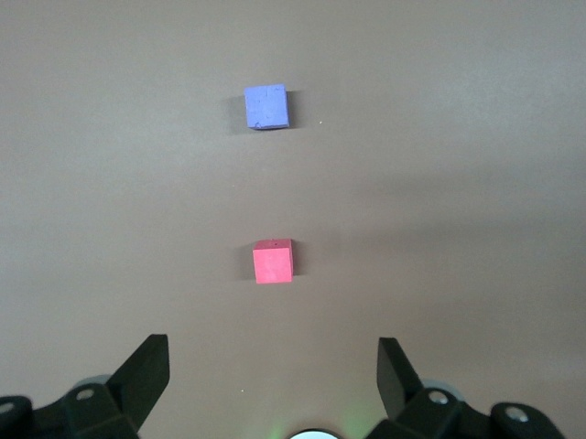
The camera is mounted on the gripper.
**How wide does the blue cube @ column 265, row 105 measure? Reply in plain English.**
Something like 6.1 centimeters.

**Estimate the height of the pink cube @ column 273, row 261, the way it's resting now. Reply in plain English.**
Its top is 6.0 centimeters up.

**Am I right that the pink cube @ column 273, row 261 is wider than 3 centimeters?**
yes

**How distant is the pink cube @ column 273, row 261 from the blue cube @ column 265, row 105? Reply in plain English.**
Straight line: 24.5 centimeters.

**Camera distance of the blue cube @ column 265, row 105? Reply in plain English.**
The depth is 53.5 centimeters.

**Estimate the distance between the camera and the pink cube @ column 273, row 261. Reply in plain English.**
58.2 centimeters or so.

